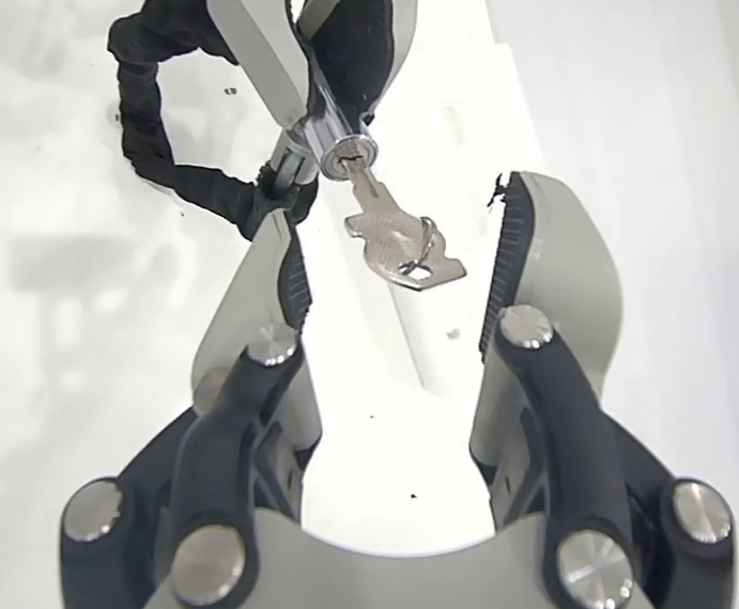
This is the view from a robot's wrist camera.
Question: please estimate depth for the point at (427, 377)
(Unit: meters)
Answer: 0.485

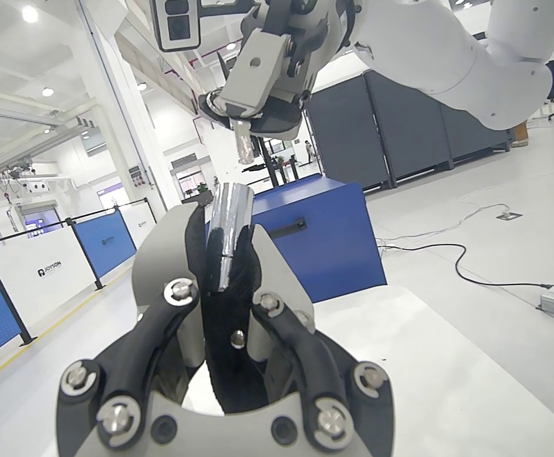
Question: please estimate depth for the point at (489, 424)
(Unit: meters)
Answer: 0.288

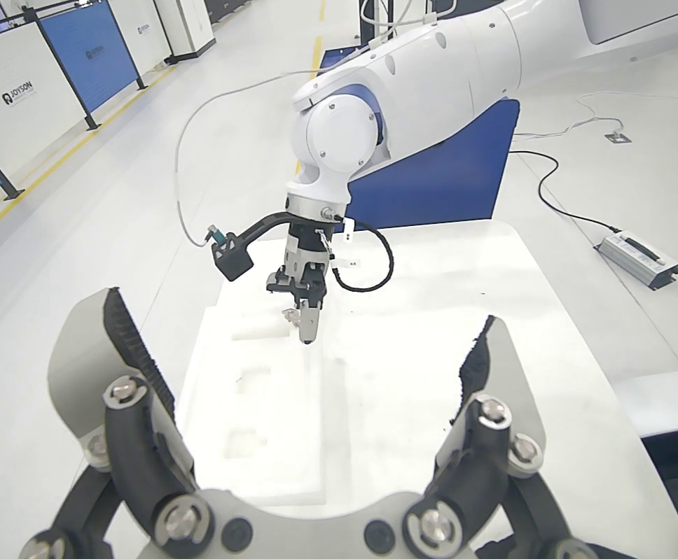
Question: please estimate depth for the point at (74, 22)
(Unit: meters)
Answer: 3.438

